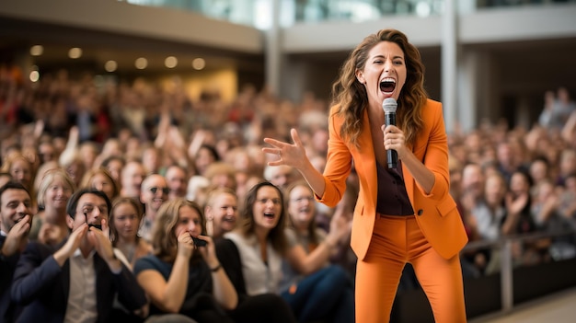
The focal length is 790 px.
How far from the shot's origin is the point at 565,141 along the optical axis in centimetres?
1031

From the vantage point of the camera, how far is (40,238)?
3.89m

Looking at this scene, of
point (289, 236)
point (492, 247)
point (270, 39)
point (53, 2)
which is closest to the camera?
point (289, 236)

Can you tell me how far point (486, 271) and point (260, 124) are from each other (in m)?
4.82

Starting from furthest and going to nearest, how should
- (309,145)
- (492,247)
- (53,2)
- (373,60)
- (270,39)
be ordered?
1. (270,39)
2. (53,2)
3. (309,145)
4. (492,247)
5. (373,60)

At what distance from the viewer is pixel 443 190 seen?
2.66 meters

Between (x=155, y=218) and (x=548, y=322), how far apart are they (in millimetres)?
3094

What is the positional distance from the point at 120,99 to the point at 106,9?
290cm

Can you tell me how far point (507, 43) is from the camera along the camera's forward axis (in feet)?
51.4

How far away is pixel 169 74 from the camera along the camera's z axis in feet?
66.4

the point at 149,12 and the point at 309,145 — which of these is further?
the point at 149,12

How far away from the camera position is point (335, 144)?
9.32 ft

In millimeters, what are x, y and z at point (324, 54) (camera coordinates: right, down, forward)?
(798, -2342, 17359)

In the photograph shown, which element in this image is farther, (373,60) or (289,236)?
(289,236)

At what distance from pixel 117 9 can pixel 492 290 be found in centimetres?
930

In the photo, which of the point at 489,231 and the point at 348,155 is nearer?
the point at 348,155

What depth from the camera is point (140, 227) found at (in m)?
3.88

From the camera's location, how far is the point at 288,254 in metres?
4.62

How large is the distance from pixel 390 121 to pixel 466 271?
11.4ft

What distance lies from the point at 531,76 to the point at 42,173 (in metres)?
18.6

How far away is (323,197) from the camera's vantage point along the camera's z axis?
9.05 feet

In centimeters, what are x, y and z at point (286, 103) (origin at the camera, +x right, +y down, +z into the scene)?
(-2, -97, 1329)

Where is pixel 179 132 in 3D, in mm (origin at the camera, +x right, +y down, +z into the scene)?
(-1373, -374, 10047)
